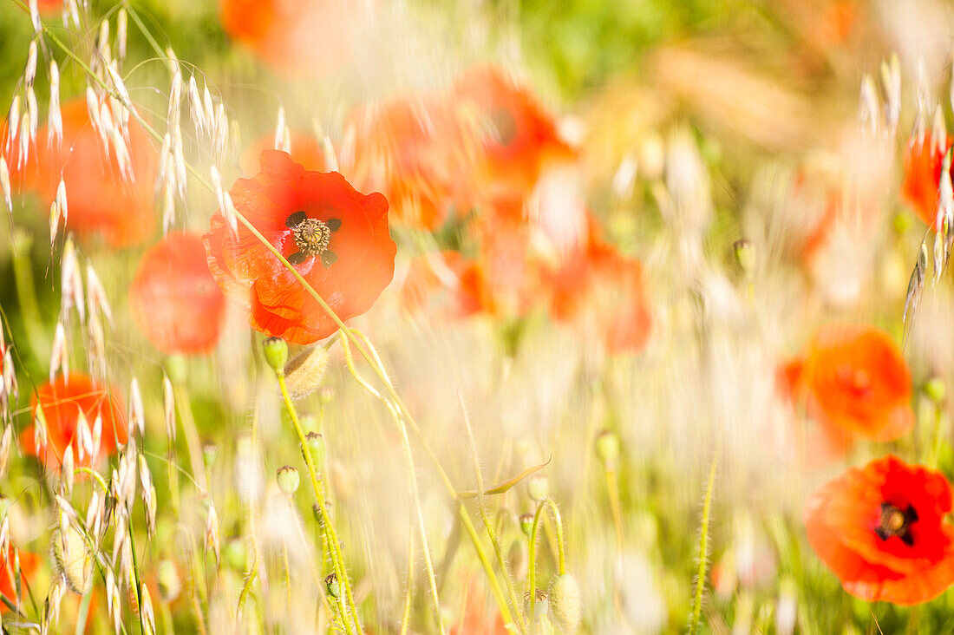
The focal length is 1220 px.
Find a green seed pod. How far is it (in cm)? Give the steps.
Pixel: (73, 559)
Edge pixels: (58, 528), (83, 593)
Apparent span = √((83 - 58)² + (593 - 528)²) = 70 px
Physical span ≈ 2.4 cm
Depth = focal length · physical span / apparent span = 1220 · 2.4 / 70 = 41.8 cm
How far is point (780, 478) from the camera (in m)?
0.517
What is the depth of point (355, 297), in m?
0.381
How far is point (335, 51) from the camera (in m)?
0.495
